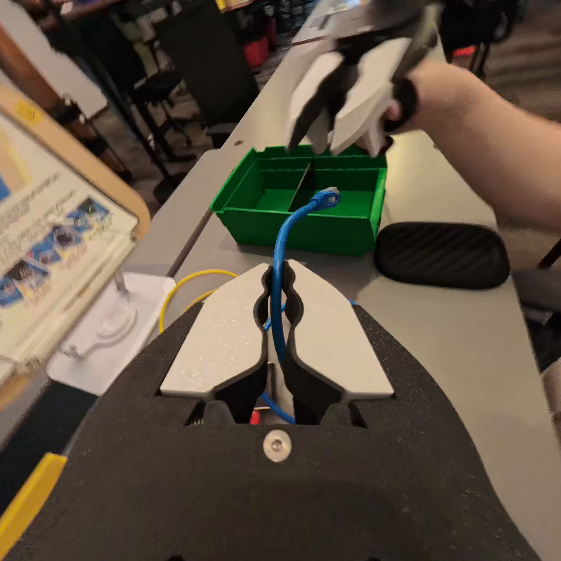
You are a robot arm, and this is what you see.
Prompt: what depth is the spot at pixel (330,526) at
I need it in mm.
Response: 39mm.

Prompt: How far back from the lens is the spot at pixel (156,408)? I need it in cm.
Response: 5.9cm.

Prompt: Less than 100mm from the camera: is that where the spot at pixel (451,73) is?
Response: No.

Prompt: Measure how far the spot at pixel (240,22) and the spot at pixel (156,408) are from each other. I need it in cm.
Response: 519.3cm.

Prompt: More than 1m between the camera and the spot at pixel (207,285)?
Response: No.

